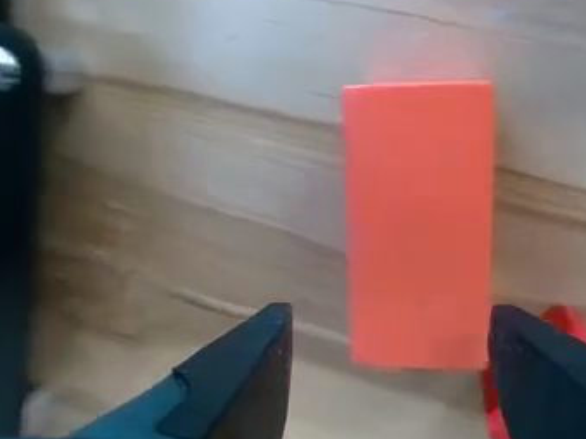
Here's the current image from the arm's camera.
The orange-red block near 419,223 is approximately 28 millimetres in width.
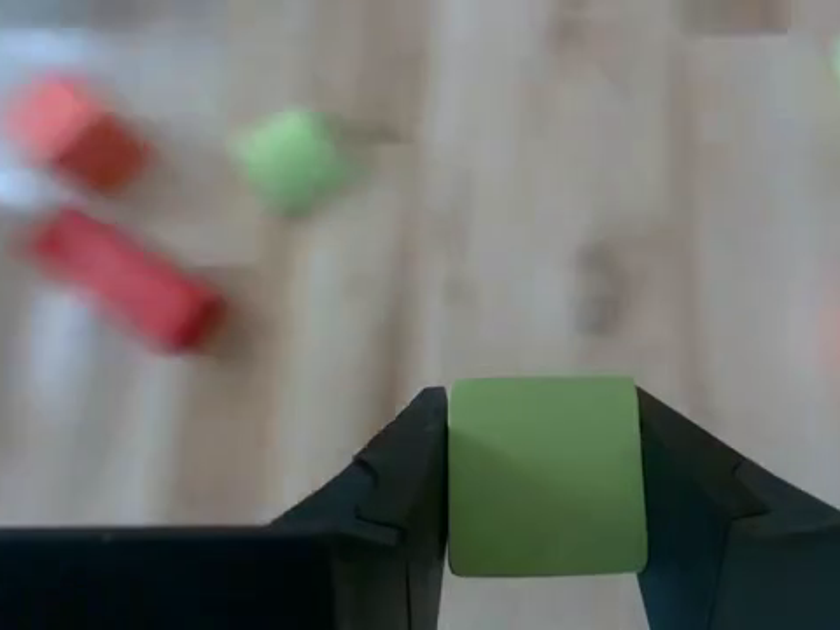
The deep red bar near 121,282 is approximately 27 millimetres in width.
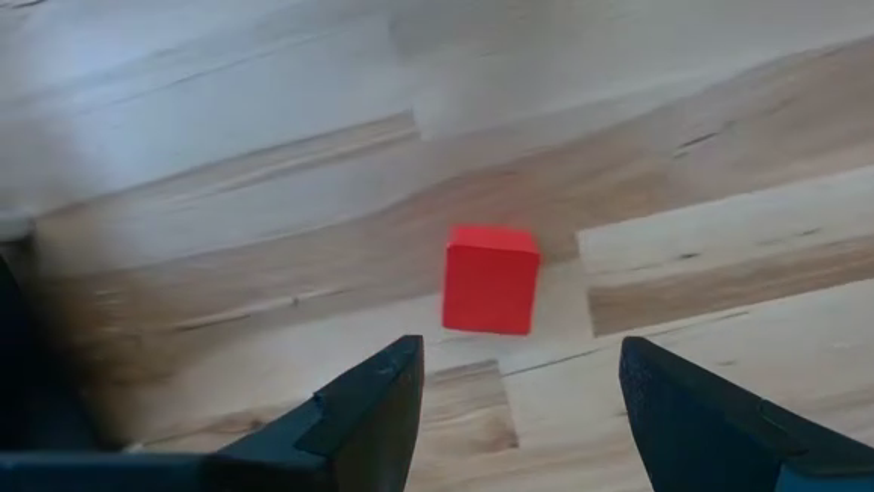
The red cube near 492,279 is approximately 29 millimetres in width.
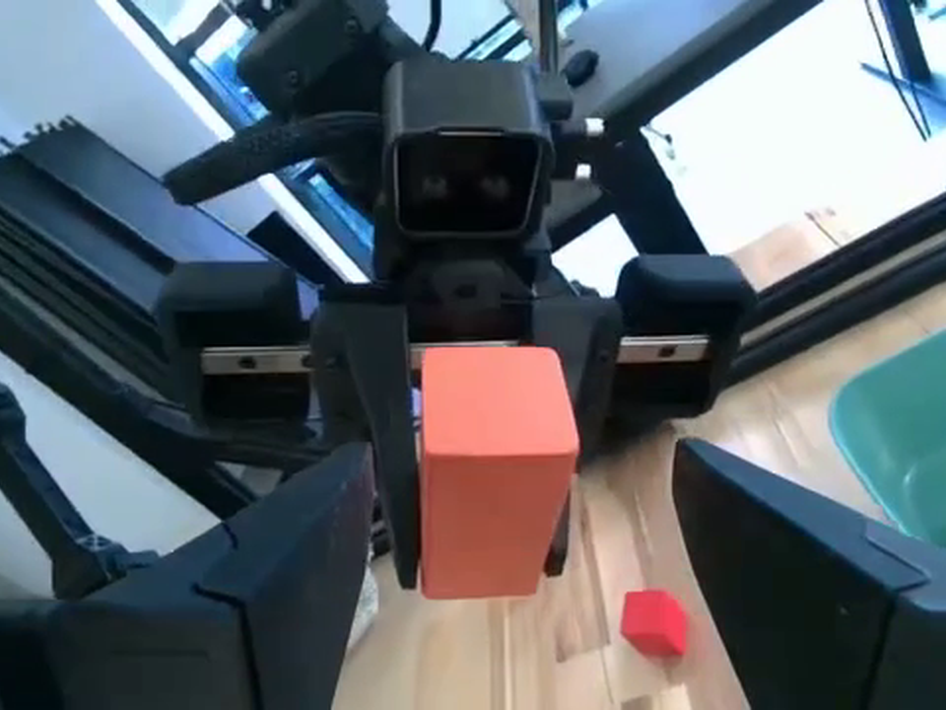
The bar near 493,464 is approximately 32 millimetres in width.
